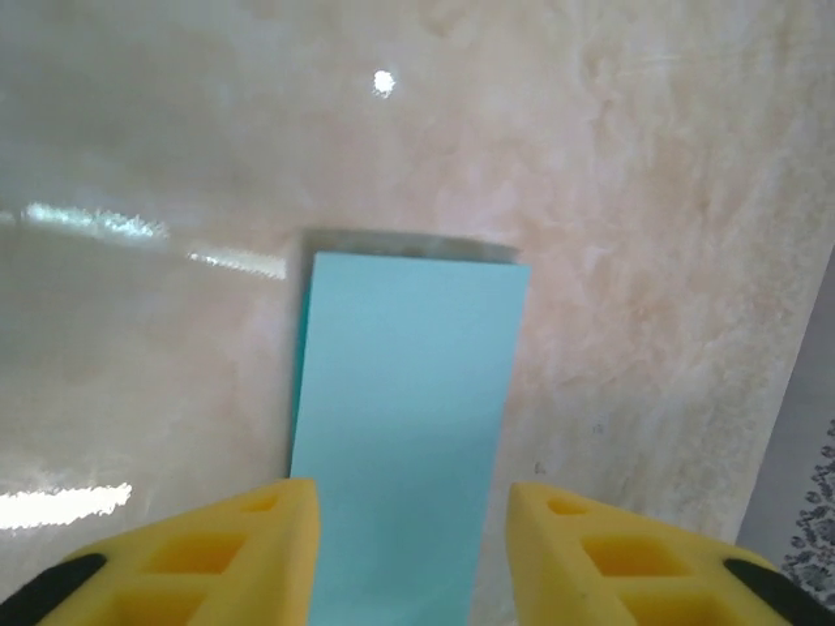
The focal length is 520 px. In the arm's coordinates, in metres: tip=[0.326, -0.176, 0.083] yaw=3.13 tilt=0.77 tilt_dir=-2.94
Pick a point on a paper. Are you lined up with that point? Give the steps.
Paper: pixel (410, 344)
Spot straight below the gripper: (247, 389)
Error right in the image ≈ 0.053 m
Error up in the image ≈ 0.002 m
Image right, in the arm's axes = (cos(yaw), sin(yaw)) = (cos(3.13), sin(3.13)) = (-1.000, 0.012)
Image up, in the arm's axes = (-sin(yaw), cos(yaw)) = (-0.012, -1.000)
Move = error right · image right + error up · image up = 0.053 · (-1.000, 0.012) + 0.002 · (-0.012, -1.000) = (-0.053, -0.001) m
Goal = tip + move = (0.326, -0.176) + (-0.053, -0.001) = (0.273, -0.177) m
Length of the move = √((-0.053)² + (-0.001)²) = 0.053 m
Lined up (within 0.02 m)? 0.053 ≥ 0.02, so no
